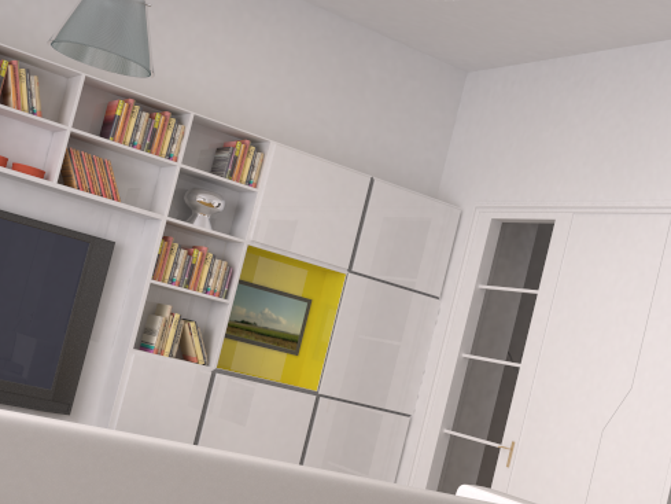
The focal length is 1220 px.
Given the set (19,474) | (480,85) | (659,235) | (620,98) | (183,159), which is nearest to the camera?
(19,474)

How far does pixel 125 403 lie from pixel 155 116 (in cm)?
171

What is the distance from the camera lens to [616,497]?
20.8 ft

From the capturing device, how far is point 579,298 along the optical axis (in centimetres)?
707

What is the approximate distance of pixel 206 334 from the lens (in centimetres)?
785

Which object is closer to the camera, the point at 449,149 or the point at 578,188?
the point at 578,188

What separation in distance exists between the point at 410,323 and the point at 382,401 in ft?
1.86

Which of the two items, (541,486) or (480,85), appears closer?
(541,486)

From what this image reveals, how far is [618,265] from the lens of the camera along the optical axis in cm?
685

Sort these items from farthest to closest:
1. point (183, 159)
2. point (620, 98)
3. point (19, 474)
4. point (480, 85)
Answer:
point (480, 85) > point (183, 159) > point (620, 98) > point (19, 474)

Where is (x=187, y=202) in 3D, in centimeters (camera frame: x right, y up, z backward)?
(-90, 30, -767)

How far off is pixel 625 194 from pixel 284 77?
248cm

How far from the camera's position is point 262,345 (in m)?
8.08

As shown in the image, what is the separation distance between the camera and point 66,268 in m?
7.40

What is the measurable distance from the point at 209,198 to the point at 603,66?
2555 millimetres

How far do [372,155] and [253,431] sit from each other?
211 centimetres

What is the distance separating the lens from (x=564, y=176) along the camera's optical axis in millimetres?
7520

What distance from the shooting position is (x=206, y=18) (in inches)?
313

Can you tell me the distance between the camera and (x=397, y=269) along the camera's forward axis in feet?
26.9

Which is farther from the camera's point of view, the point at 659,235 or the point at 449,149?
the point at 449,149

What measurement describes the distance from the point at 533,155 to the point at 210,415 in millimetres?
2638

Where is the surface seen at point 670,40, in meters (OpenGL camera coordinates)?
(1.94, 1.23, -6.99)

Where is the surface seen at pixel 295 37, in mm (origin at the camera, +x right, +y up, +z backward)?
(-251, 1408, -8236)
